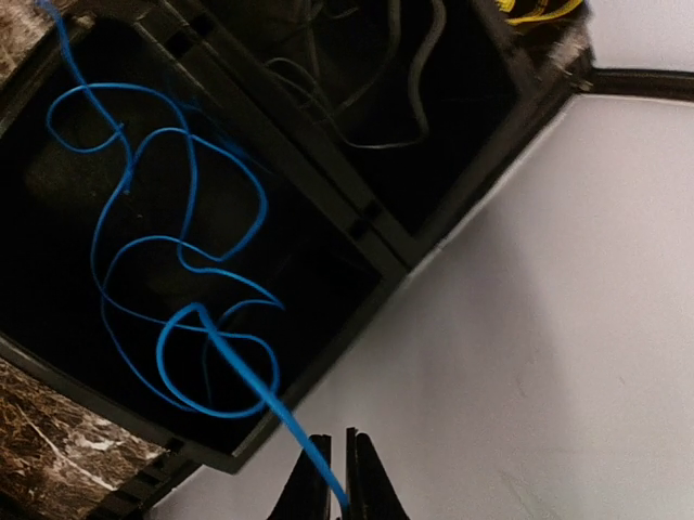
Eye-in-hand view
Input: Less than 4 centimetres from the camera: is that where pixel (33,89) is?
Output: No.
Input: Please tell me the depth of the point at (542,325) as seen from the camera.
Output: 22.0 centimetres.
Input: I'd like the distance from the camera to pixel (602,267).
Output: 22.1 centimetres.
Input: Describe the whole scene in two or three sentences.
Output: A dark gripper reaches in from the bottom edge, with a blue cable or cord running to its jaws. The rest of the cord lies in loose loops in a black bin, beside another black compartment holding a grey cord. The bins stand by a plain pale surface, and a brown marbled surface shows at the left.
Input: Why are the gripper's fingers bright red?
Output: They aren't red; they're black.
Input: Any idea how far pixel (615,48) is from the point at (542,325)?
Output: 39.1 centimetres.
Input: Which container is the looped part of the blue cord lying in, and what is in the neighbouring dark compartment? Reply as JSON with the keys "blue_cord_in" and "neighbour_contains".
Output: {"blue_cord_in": "black bin", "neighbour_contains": "grey cord"}
